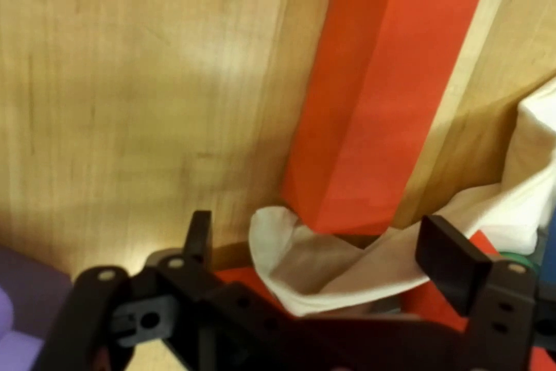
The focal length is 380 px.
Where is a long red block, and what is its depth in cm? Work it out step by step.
Position in the image: (380, 123)
Edges: (310, 82), (430, 128)
Size in pixels = √((430 − 310)² + (128 − 82)²) = 129 px
Actual size ≈ 5.0 cm
Depth = focal length × actual size / size in pixels = 380 × 5.0 / 129 = 14.7 cm
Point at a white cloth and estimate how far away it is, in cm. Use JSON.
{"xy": [324, 262], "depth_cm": 17.8}
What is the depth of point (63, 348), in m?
0.080
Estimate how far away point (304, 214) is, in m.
0.158
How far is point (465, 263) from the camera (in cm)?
12.8
